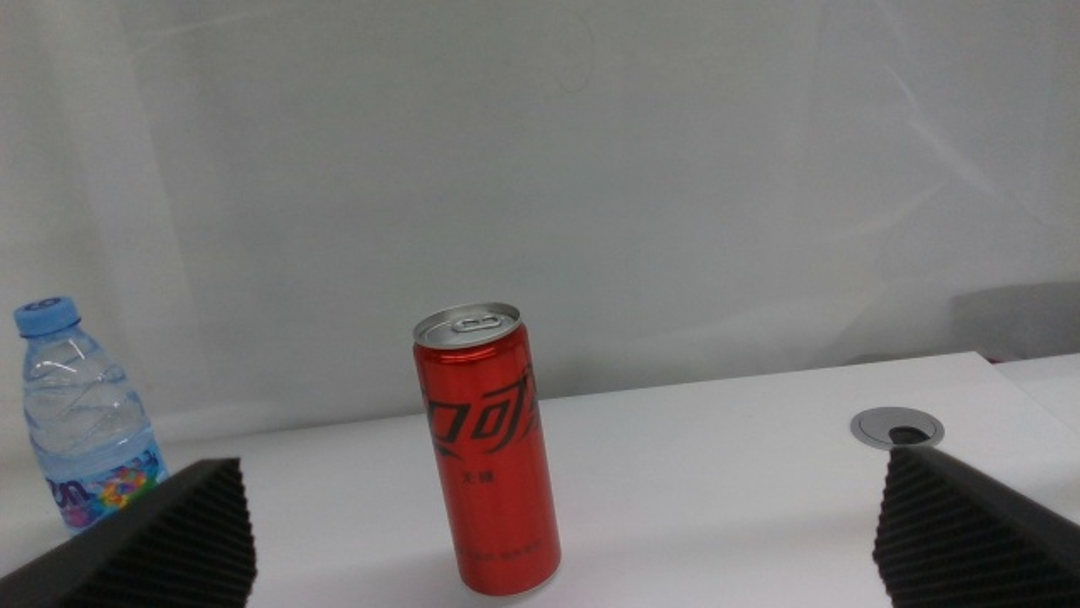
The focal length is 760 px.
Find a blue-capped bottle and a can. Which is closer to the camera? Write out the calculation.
Blue-capped bottle: at (81, 423), depth ≈ 45.2 cm
Can: at (490, 446), depth ≈ 35.9 cm
Compare the depths: 35.9 < 45.2
Answer: can
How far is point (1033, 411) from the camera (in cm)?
50.1
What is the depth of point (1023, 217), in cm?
61.2
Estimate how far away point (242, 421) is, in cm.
62.6
